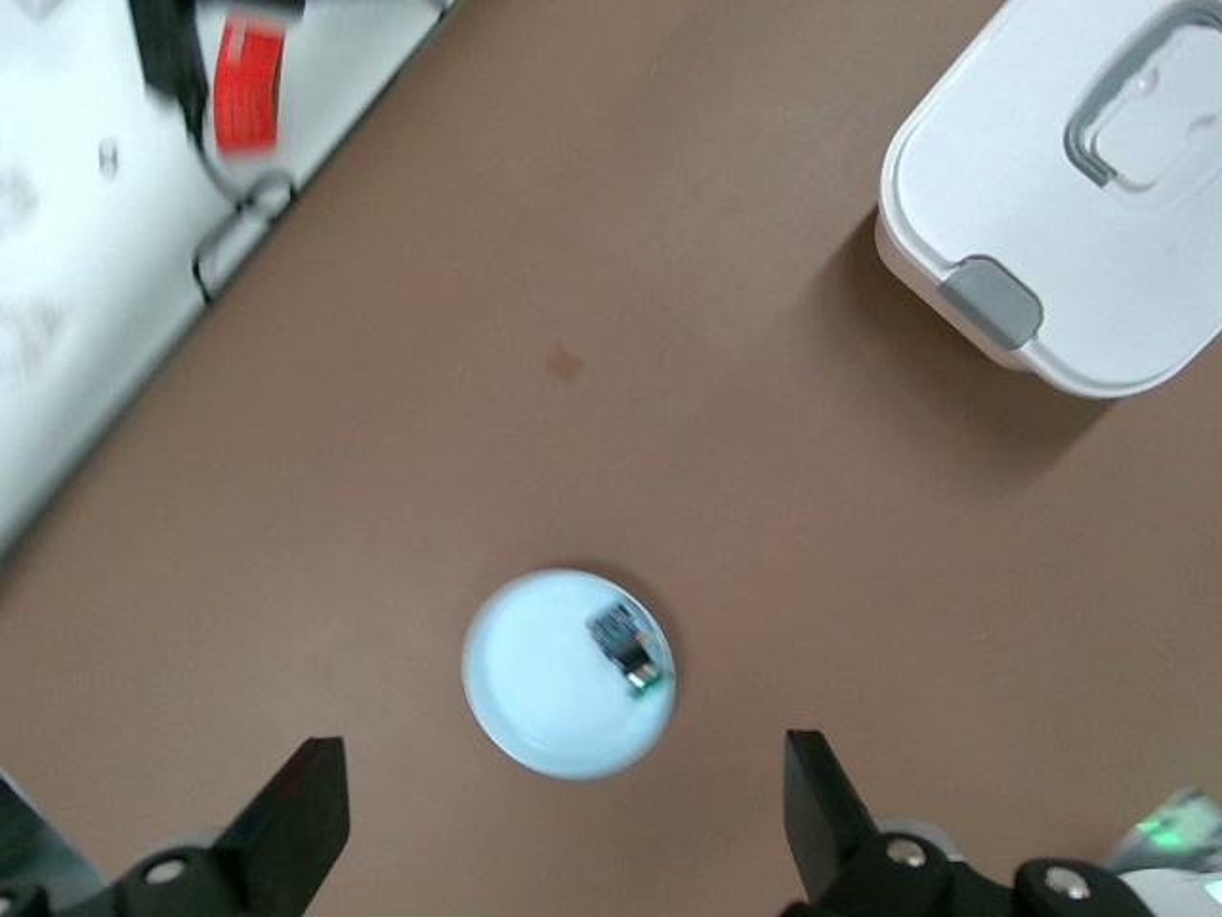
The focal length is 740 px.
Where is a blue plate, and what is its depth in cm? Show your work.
Pixel: (537, 698)
Edge pixels: (491, 597), (645, 751)
Size in the image = √((645 - 491)² + (751 - 597)²) = 218 px
Actual size ≈ 19.2 cm
Depth = focal length · actual size / size in the image = 740 · 19.2 / 218 = 65.2 cm
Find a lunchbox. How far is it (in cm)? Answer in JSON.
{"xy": [1070, 213], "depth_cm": 46.2}
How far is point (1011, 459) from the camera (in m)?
0.62
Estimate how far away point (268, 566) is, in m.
0.70
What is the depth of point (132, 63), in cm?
49.3
